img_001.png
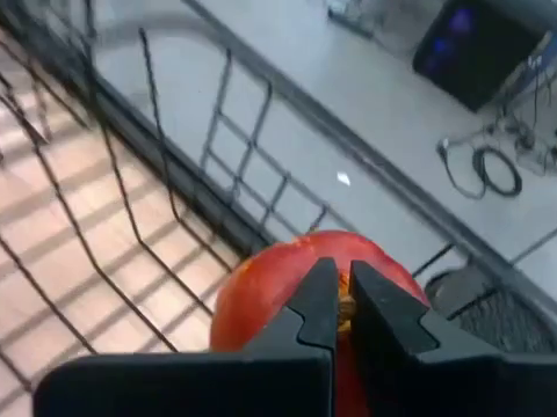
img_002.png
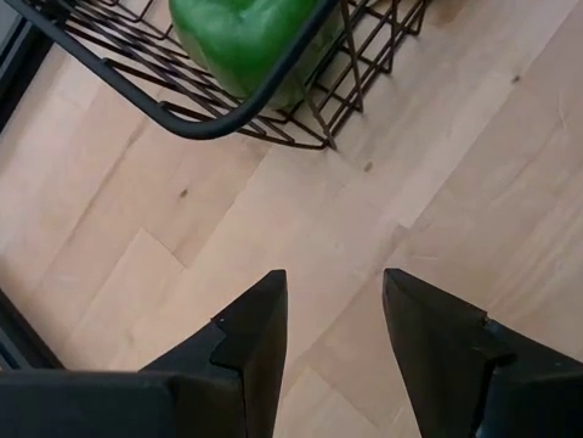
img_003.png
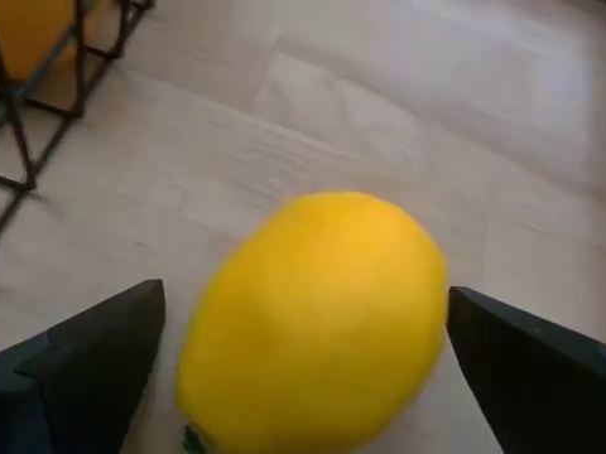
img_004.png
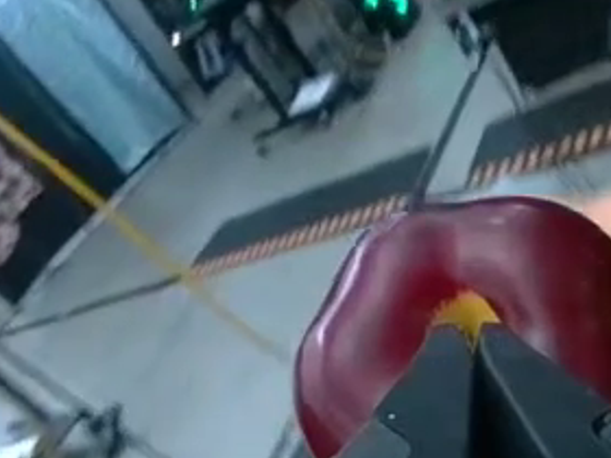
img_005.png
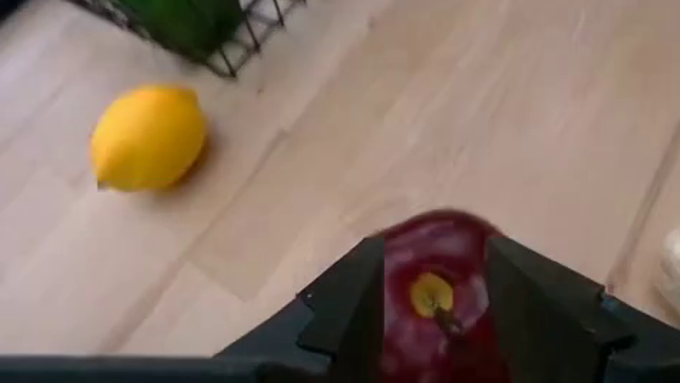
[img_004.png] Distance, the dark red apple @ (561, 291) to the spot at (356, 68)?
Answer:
455.2 cm
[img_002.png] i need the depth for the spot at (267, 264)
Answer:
22.9 cm
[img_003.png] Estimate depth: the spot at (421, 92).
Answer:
17.0 cm
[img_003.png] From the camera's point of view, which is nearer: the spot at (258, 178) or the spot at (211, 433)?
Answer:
the spot at (211, 433)
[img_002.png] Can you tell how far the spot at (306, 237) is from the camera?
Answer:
22.3 cm
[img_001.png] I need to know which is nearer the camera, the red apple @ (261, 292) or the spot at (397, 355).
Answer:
the spot at (397, 355)
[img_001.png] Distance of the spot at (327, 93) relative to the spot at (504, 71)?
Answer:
94.9 cm
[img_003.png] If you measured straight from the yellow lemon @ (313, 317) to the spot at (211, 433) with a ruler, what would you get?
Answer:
2.9 cm
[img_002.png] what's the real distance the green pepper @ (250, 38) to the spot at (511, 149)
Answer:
13.5 cm
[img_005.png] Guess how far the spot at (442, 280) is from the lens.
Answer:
14.0 cm
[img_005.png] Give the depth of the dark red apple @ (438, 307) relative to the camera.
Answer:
13.7 cm
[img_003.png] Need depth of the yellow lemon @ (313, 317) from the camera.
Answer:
7.1 cm
